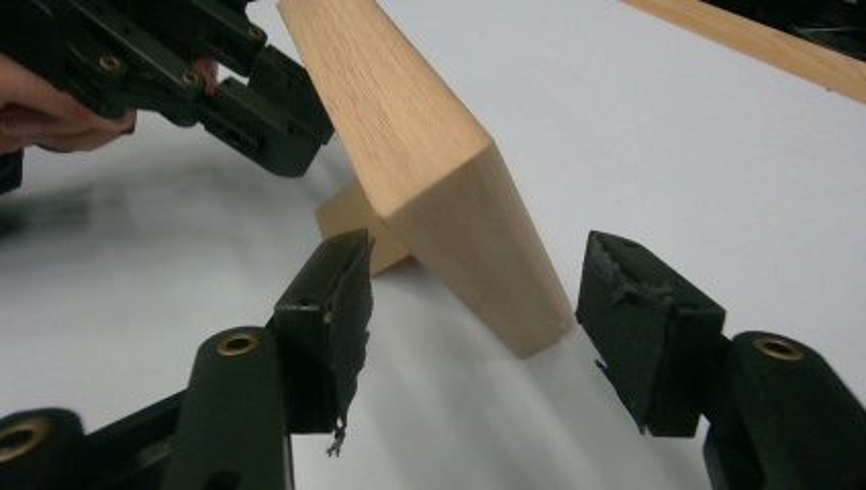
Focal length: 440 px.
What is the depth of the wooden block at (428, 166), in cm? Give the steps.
Actual size: about 2.9 cm
Endpoints: (367, 197), (490, 135)
Apparent size = sqrt((490 - 367)^2 + (197 - 135)^2) = 138 px
Distance = focal length * actual size / apparent size = 440 * 2.9 / 138 = 9.2 cm
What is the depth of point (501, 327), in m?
0.153
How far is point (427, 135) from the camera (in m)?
0.096
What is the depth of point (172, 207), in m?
0.256
